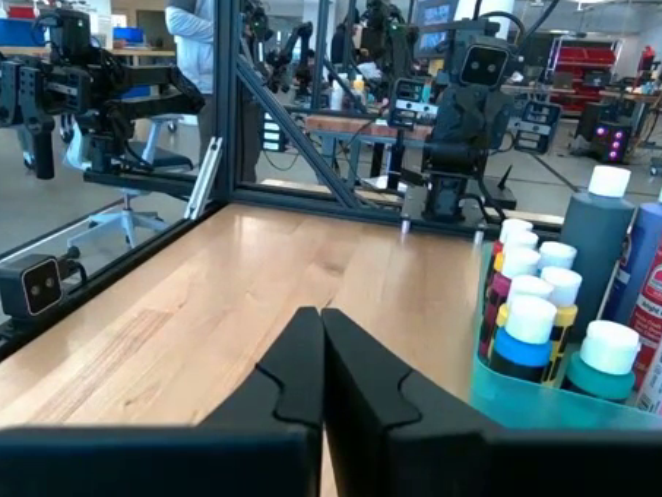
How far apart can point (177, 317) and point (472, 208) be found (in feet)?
1.715

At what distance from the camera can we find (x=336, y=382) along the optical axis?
8.4 centimetres

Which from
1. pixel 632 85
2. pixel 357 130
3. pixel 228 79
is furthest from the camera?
pixel 632 85

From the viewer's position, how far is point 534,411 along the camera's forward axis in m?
0.305

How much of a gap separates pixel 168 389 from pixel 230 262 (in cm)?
24.3

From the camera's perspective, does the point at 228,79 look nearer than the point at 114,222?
Yes

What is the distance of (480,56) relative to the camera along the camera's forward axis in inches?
22.37

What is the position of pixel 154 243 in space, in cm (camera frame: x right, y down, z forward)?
(-23.3, -0.7, 60.4)

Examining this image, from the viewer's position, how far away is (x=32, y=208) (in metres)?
2.961

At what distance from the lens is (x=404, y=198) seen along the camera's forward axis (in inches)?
32.66

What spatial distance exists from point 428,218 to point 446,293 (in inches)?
8.37

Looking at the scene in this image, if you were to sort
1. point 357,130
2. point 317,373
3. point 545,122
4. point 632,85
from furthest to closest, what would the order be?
point 632,85 > point 357,130 > point 545,122 > point 317,373

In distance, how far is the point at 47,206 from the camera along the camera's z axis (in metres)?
3.017

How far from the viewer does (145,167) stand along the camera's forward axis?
2.849 feet

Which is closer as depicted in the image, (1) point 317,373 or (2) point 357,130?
(1) point 317,373

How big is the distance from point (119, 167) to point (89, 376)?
59.3 cm

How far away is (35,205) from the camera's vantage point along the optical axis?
3025 mm

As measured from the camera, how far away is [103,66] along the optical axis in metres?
0.729

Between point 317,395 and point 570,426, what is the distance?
287mm

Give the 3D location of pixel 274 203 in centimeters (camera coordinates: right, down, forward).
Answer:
(-9.7, -7.5, 79.2)

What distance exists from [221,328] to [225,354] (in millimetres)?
41

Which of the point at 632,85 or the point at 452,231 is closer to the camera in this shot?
the point at 452,231

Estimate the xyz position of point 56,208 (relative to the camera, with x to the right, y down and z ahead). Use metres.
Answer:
(-1.848, -0.270, 3.002)
